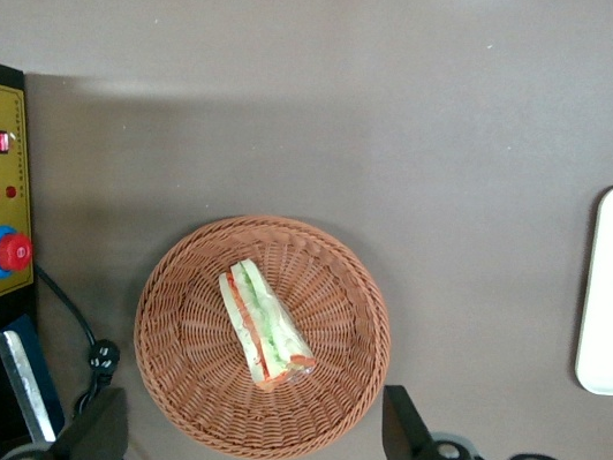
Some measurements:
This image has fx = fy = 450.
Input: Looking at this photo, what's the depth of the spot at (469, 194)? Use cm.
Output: 53.4 centimeters, roughly.
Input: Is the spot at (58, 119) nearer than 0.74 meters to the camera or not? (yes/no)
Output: yes
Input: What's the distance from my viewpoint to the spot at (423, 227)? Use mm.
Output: It's 541 millimeters away.
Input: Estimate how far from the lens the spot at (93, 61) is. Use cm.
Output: It's roughly 52.9 centimeters from the lens.
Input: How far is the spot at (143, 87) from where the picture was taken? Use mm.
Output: Depth: 534 millimeters.
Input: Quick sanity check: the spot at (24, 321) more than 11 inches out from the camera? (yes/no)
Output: yes
